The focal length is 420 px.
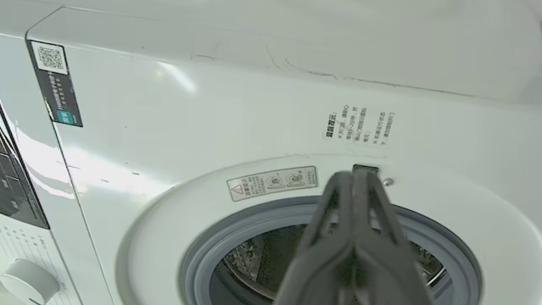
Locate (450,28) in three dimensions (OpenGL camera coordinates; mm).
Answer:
(170, 120, -377)

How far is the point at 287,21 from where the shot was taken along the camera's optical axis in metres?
0.350

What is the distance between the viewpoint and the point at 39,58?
1.015 feet

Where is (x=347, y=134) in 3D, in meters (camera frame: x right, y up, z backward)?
(0.056, 0.014, -0.305)

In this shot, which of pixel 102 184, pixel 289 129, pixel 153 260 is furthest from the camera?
pixel 153 260

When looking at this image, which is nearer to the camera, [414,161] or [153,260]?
[414,161]

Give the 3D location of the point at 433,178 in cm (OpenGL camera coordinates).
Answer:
(13.9, -2.2, -34.2)

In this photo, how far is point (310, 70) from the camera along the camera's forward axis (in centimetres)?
28.7

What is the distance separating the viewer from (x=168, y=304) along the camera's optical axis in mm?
518

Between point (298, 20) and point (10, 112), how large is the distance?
23.0 cm

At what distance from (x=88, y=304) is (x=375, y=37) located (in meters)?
0.432

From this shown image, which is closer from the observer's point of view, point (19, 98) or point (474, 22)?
point (19, 98)

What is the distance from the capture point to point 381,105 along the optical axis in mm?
287

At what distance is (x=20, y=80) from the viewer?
32.5cm

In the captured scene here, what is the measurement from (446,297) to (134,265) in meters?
0.349

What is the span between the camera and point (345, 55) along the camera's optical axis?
30.8 cm

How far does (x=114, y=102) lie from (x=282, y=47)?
0.415 feet

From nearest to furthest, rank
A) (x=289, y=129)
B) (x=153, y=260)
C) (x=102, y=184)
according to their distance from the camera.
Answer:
(x=289, y=129)
(x=102, y=184)
(x=153, y=260)

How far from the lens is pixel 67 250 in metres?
0.448

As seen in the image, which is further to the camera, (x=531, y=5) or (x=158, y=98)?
(x=531, y=5)

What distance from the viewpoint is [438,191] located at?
0.353m

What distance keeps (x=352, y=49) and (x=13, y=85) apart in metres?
0.245

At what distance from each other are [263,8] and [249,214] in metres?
0.187
